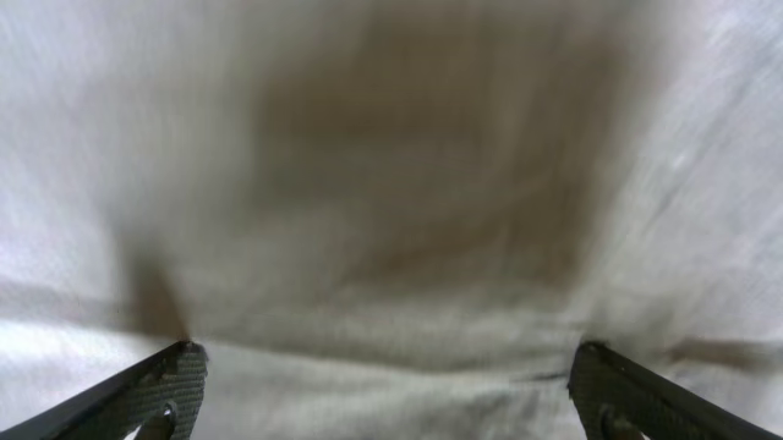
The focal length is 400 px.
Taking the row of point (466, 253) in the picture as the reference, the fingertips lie below it.
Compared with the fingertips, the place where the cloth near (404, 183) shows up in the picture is higher.
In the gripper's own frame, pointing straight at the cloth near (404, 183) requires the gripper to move up.
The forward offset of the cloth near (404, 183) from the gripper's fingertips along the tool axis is 0.7 cm.
